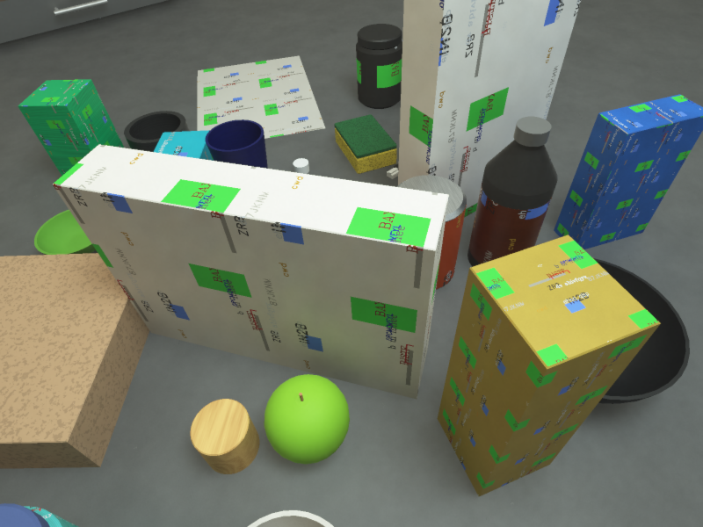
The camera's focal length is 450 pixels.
more remote of the spot at (672, 139) and the sponge at pixel (365, 143): The sponge at pixel (365, 143).
distant one of the box at pixel (534, 357), the cap at pixel (301, 166): The cap.
camera range to the spot at (305, 219): 11.8 in.
distant one of the spot at (577, 194), the spot at (134, 280): The spot at (577, 194).
